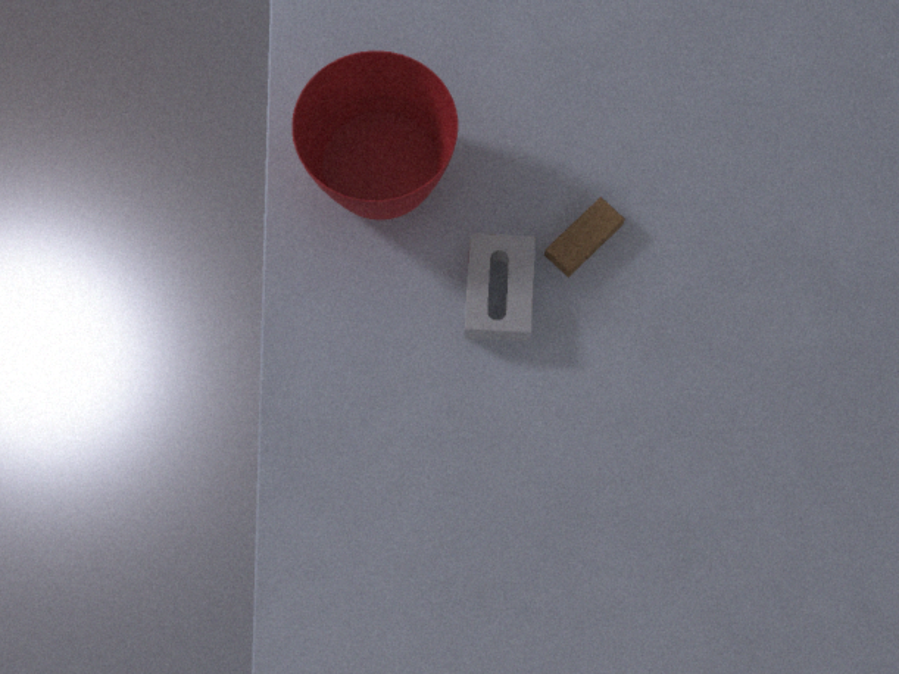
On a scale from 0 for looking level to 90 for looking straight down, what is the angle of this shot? Approximately 73 deg
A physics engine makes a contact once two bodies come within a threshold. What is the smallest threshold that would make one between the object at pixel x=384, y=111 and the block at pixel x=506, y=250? Approximately 4 cm
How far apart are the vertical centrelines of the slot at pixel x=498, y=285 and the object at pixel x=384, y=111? Approximately 13 cm
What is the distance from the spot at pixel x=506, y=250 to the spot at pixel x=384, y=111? Approximately 15 cm
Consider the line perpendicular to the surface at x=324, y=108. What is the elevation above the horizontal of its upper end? Approximately 13 deg
